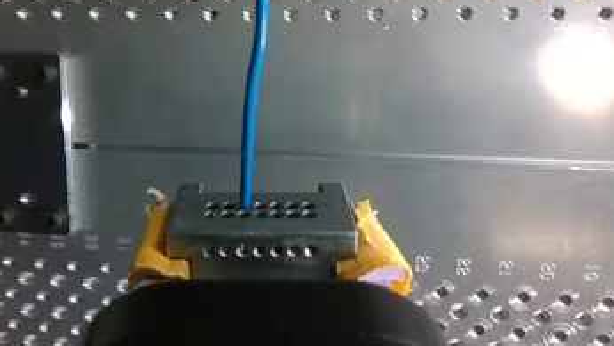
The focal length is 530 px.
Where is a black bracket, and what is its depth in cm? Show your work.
Position in the image: (25, 135)
Opposite edges: (23, 55), (27, 230)
Apparent size = √((27 − 23)² + (230 − 55)²) = 175 px
True size ≈ 9.7 cm
Depth = focal length × true size ÷ apparent size = 530 × 9.7 ÷ 175 = 29.4 cm
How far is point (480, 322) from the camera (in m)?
0.275
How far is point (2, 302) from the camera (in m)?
0.318
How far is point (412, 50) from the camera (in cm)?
25.4
